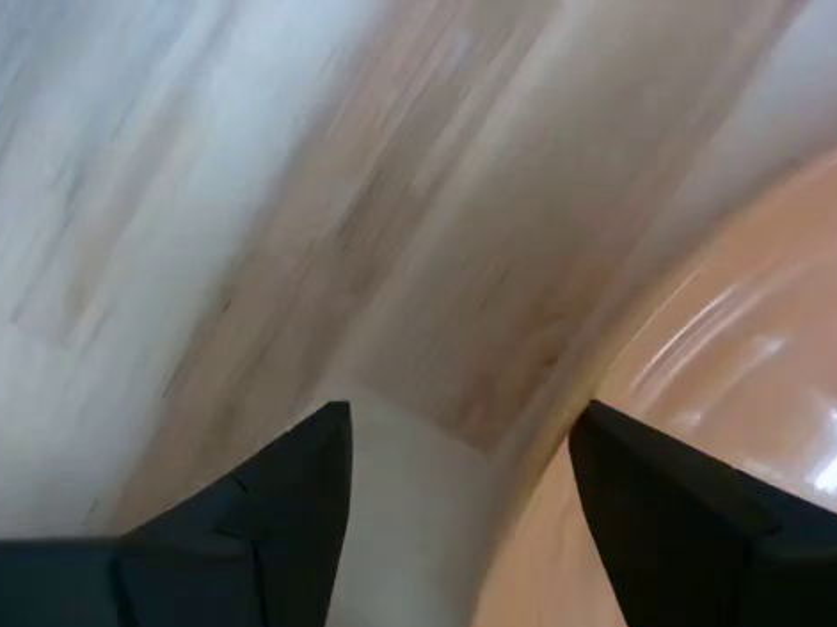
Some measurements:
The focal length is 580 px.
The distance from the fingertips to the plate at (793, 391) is 8.9 centimeters.
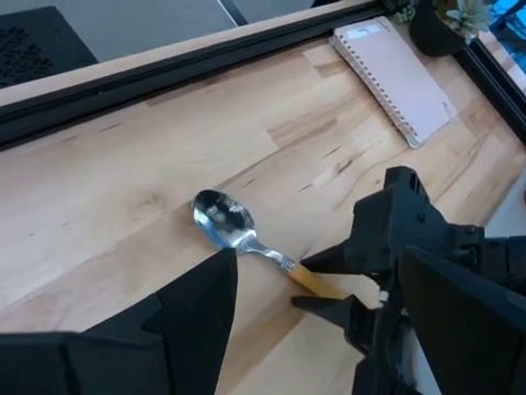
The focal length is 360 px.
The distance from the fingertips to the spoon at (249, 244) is 19.1 centimeters.
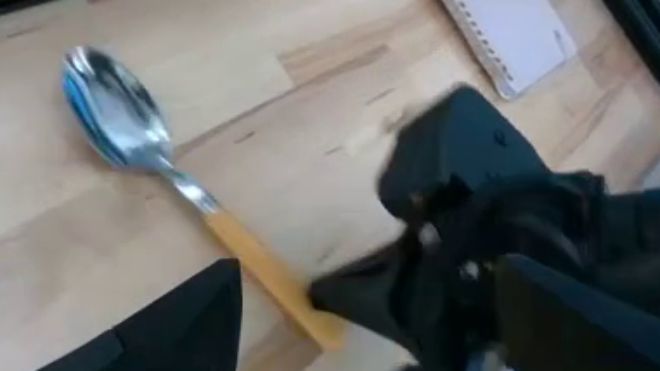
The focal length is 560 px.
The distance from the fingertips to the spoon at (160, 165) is 19.6 centimeters.
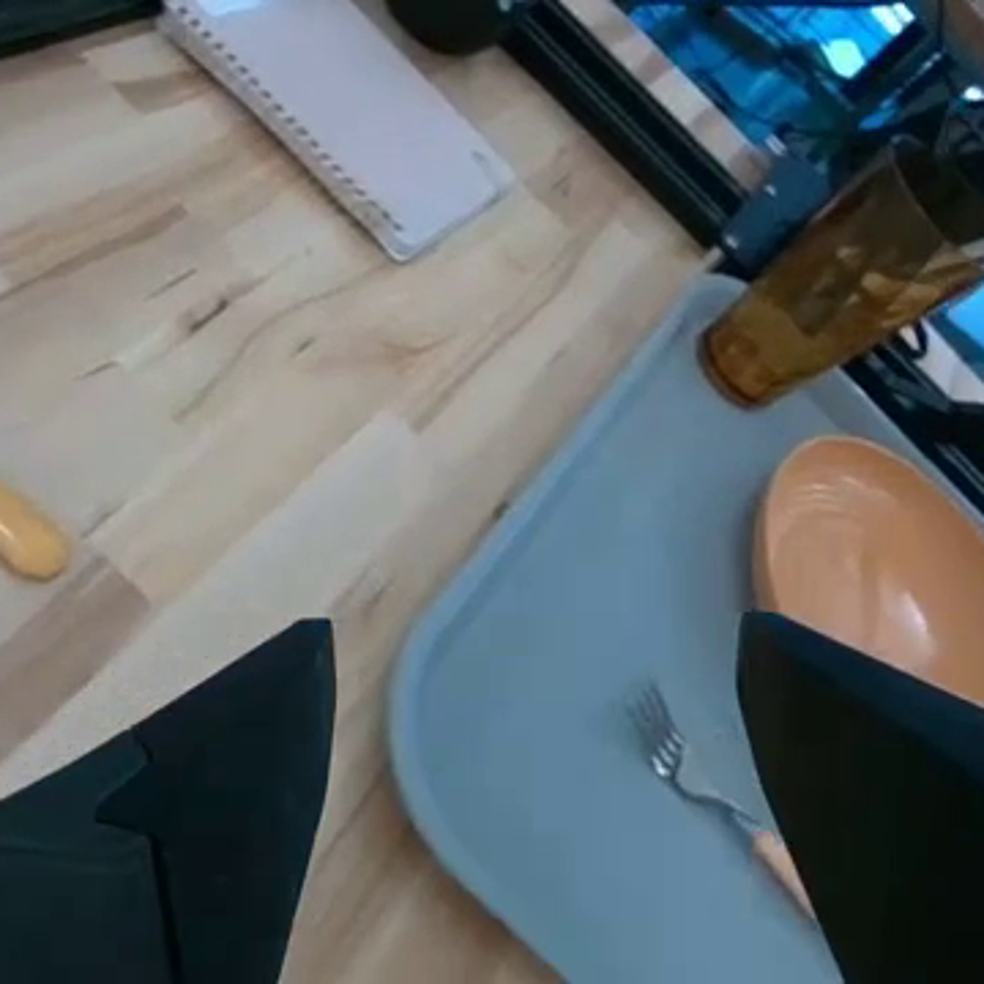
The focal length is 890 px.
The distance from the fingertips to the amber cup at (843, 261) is 44.8 centimeters.
